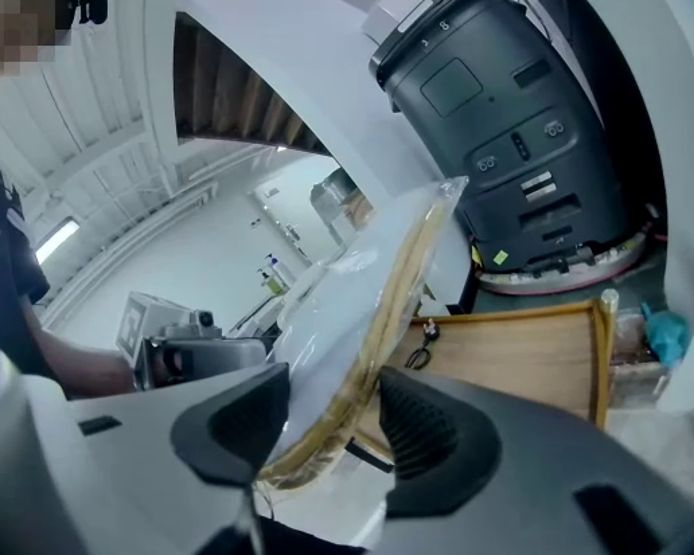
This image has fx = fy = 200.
quick q: the spot at (285, 169) under 8.9m from the cam? yes
Give me the range from the camera to the spot at (322, 140). Answer in m. approx. 0.67m
I want to know how far the spot at (253, 230) is from the camera. Answer in m. approx. 3.17m
Report the depth difference of the spot at (304, 204) with respect to the spot at (495, 364). Answer in m. approx. 3.41m
Depth of the spot at (307, 230) from the viewer? Answer in m. approx. 3.63m
Depth to the spot at (182, 366), please. Answer in m. approx. 0.13m
Straight-line distance, the spot at (304, 204) to the spot at (182, 366)? Answer in m. approx. 3.89m
I need the actual distance from the spot at (495, 364) to the spot at (253, 230), not the on-screen one. Answer in m. approx. 3.54m
